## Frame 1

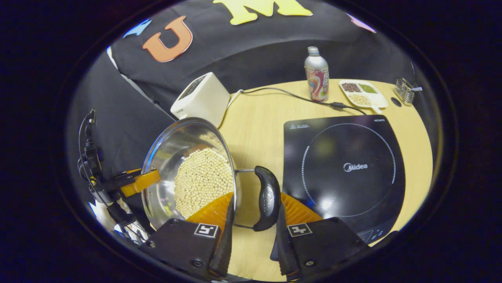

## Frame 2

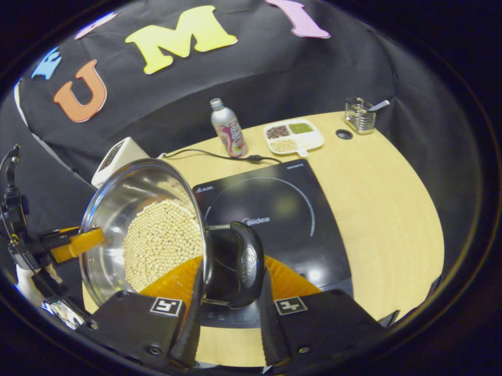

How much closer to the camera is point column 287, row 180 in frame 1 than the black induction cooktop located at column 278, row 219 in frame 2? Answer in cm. 4.7 cm
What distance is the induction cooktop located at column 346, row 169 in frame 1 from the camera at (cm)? 18.1 cm
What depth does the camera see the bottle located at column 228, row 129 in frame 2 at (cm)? 39.7 cm
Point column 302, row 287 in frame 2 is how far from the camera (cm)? 8.4 cm
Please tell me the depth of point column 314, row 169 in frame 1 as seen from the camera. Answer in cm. 21.5 cm
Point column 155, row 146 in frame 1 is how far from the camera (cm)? 23.2 cm
